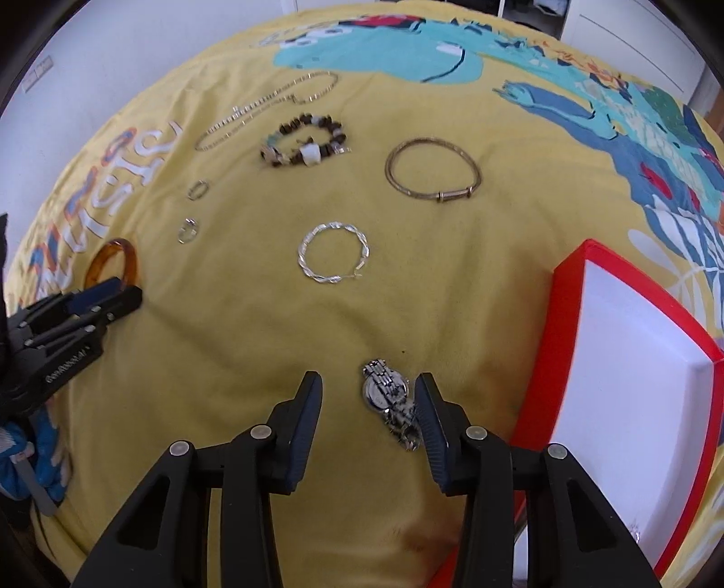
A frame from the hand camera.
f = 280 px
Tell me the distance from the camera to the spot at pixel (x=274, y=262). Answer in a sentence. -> From where the picture was taken, the spot at pixel (x=274, y=262) is about 154 mm away.
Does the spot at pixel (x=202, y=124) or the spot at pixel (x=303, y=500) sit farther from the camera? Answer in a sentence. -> Out of the spot at pixel (x=202, y=124) and the spot at pixel (x=303, y=500), the one further from the camera is the spot at pixel (x=202, y=124).
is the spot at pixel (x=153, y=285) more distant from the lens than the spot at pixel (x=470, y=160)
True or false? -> False.
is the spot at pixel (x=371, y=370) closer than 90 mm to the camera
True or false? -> False.
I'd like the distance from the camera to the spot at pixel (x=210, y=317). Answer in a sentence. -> The estimated depth of the spot at pixel (x=210, y=317) from the camera is 142 mm.
